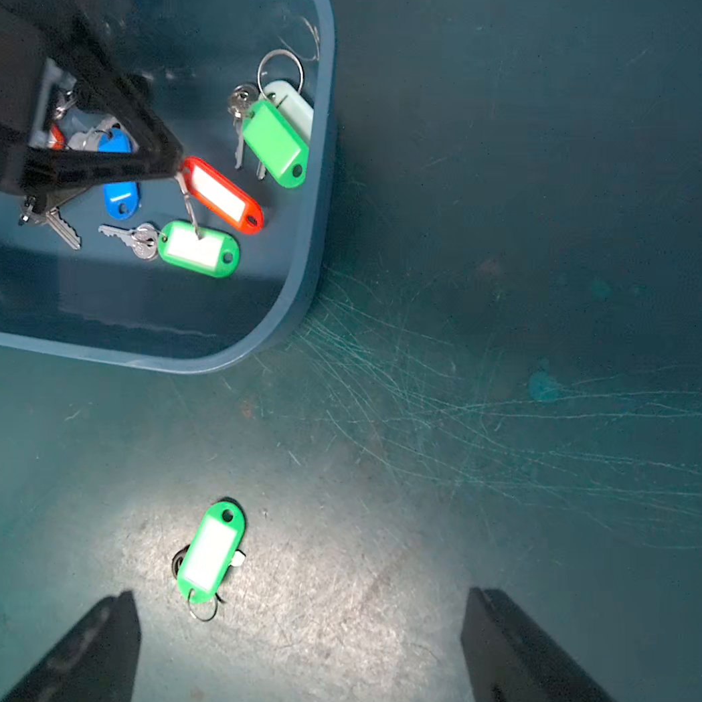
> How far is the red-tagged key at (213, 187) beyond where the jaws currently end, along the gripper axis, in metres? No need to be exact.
0.18
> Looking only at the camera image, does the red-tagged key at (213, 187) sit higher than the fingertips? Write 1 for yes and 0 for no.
1
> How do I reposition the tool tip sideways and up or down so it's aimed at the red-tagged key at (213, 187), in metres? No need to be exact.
left by 0.05, then up by 0.07
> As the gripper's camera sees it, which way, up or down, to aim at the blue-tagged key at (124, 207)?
up
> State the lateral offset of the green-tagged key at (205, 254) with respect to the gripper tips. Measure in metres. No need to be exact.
left by 0.05
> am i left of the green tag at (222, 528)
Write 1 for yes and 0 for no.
0
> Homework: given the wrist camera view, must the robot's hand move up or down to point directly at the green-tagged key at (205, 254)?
up
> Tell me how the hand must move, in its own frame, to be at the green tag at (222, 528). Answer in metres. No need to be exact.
left by 0.04, then down by 0.08, then forward by 0.12
